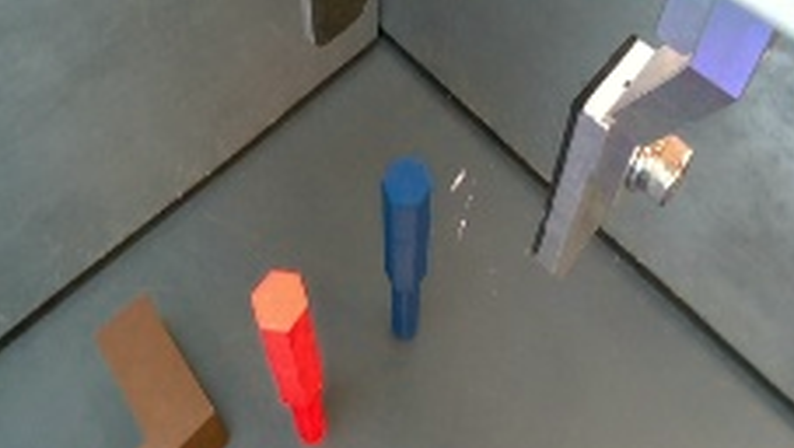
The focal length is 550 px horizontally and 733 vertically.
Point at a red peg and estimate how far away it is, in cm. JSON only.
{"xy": [281, 302], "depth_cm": 21.6}
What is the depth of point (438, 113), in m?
0.406
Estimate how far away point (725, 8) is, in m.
0.092
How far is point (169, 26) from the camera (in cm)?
35.1
